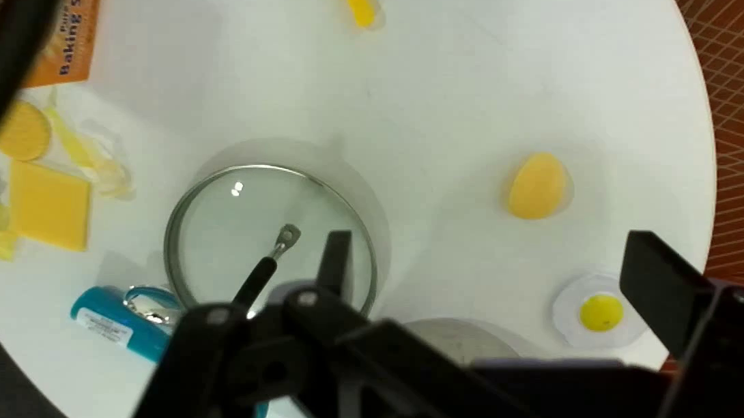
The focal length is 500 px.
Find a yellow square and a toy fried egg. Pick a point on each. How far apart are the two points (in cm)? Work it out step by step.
Yellow square: at (50, 206), depth ≈ 40.7 cm
Toy fried egg: at (599, 315), depth ≈ 37.8 cm
Gap across the image ≈ 44.1 cm
Depth gap = 40.7 − 37.8 = 2.9 cm
Total distance = √(gap across the image² + depth gap²) = √(44.1² + 2.9²) = 44.2 cm
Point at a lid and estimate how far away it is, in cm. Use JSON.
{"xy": [223, 233], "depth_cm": 39.7}
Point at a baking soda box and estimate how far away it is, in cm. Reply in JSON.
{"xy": [73, 22], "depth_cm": 33.1}
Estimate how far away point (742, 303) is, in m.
0.114
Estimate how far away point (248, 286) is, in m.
0.332
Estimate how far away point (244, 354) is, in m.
0.106
